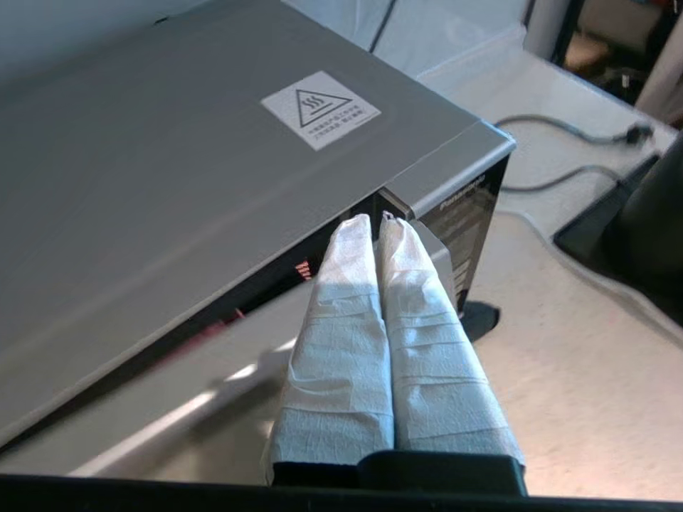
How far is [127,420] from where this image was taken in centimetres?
22.6

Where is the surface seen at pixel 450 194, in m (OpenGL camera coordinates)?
(0.071, 0.041, -0.306)

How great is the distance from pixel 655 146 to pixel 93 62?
745 millimetres

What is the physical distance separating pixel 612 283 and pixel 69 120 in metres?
0.61

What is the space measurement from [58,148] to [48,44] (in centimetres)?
15.4

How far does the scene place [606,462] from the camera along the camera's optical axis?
0.46 metres

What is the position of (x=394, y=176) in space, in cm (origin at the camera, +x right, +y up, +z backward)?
(3.4, 5.3, -30.4)

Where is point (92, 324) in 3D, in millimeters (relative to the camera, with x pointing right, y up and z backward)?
(-143, -39, -255)

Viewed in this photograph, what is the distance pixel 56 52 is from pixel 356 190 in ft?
1.18

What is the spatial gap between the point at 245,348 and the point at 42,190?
21.2 centimetres

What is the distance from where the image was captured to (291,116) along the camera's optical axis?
0.35 meters

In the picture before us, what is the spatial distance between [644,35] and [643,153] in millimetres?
1112

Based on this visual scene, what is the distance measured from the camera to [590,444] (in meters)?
0.47

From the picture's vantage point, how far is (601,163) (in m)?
0.70

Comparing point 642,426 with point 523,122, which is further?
point 523,122

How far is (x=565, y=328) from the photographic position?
0.55 meters

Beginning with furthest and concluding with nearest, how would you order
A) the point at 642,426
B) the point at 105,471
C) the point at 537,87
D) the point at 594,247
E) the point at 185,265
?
the point at 537,87 → the point at 594,247 → the point at 642,426 → the point at 185,265 → the point at 105,471

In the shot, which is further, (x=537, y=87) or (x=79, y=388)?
(x=537, y=87)

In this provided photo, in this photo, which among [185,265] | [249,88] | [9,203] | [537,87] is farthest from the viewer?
[537,87]

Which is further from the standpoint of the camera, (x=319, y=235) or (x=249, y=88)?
(x=249, y=88)

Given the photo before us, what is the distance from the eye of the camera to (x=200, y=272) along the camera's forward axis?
0.27 meters

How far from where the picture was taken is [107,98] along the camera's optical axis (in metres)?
0.39

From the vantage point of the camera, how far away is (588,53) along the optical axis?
5.538 feet
